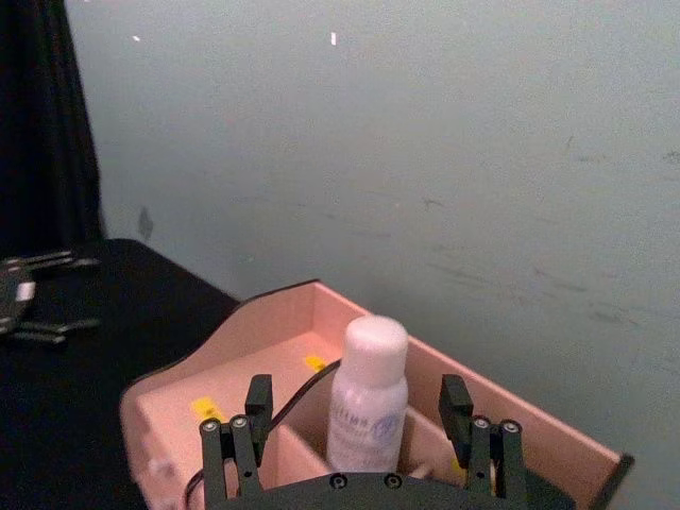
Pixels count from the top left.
the depth at the spot at x=116, y=50, in metres? Leave out the unit.
0.729

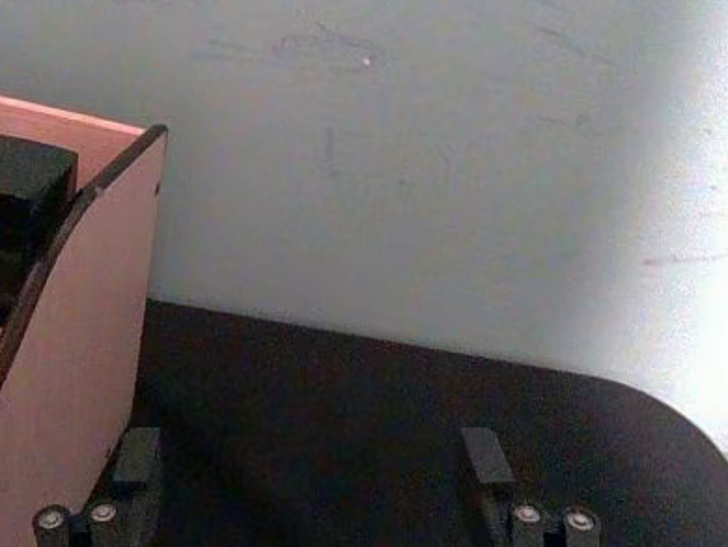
the depth at the spot at x=168, y=534, in metres? Leave out the unit.
0.276

